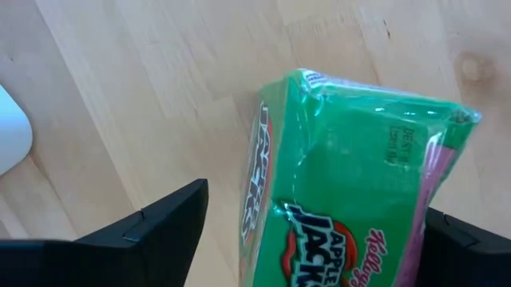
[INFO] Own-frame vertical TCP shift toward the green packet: Up
